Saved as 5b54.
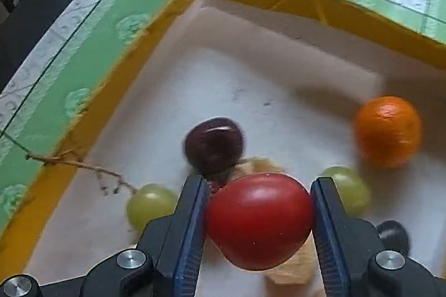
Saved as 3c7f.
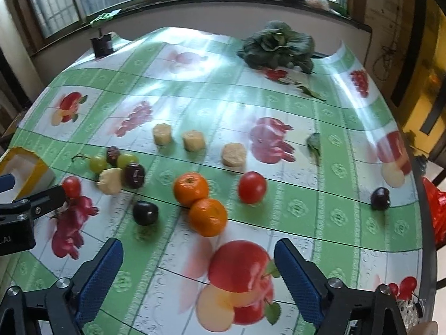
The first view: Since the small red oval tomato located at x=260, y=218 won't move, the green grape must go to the left in the image to meet it.
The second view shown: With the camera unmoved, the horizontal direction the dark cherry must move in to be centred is right.
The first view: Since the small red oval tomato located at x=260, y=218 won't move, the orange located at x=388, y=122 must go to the left in the image to meet it.
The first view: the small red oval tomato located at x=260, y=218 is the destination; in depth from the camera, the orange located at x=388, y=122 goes closer
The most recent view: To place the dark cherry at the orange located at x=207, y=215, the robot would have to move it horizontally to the right in the image.
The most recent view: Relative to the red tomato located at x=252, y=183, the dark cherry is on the left in the image.
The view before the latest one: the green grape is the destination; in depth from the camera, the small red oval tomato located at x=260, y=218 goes farther
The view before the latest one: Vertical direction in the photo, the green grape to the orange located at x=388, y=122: up.
